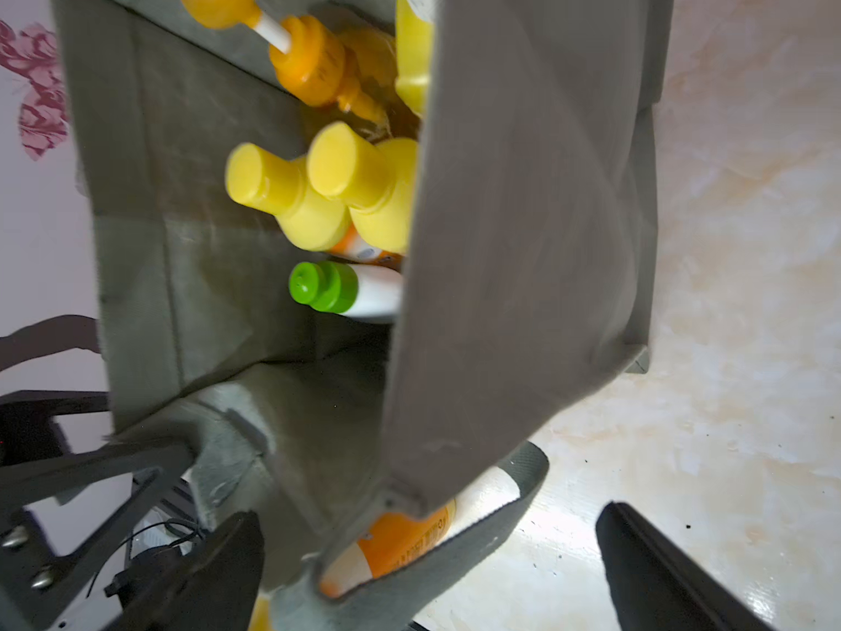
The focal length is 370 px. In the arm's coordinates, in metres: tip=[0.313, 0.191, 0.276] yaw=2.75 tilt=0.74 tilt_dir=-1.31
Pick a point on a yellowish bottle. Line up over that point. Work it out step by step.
Yellowish bottle: pixel (266, 180)
Spot straight below the gripper: (578, 410)
Gap right in the picture: about -0.108 m
Gap up in the picture: about 0.120 m
Picture right, in the arm's axes = (cos(yaw), sin(yaw)) = (cos(2.75), sin(2.75)) = (-0.924, 0.382)
Picture up, in the arm's axes = (-sin(yaw), cos(yaw)) = (-0.382, -0.924)
Move = gap right * picture right + gap up * picture up = -0.108 * (-0.924, 0.382) + 0.120 * (-0.382, -0.924) = (0.054, -0.152) m
New position = tip + move = (0.313, 0.191) + (0.054, -0.152) = (0.367, 0.039) m
Distance to move = sqrt(0.054^2 + (-0.152)^2) = 0.161 m
Lined up to begin with (within 0.02 m)? 0.161 >= 0.02, so no
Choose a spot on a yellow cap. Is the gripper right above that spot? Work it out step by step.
Yellow cap: pixel (351, 173)
Spot straight below the gripper: (578, 410)
Gap right in the picture: about -0.055 m
Gap up in the picture: about 0.112 m
Picture right, in the arm's axes = (cos(yaw), sin(yaw)) = (cos(2.75), sin(2.75)) = (-0.924, 0.382)
Picture up, in the arm's axes = (-sin(yaw), cos(yaw)) = (-0.382, -0.924)
Move = gap right * picture right + gap up * picture up = -0.055 * (-0.924, 0.382) + 0.112 * (-0.382, -0.924) = (0.008, -0.124) m
New position = tip + move = (0.313, 0.191) + (0.008, -0.124) = (0.321, 0.067) m
Distance to move = sqrt(0.008^2 + (-0.124)^2) = 0.124 m
Lined up (within 0.02 m)? 0.124 >= 0.02, so no
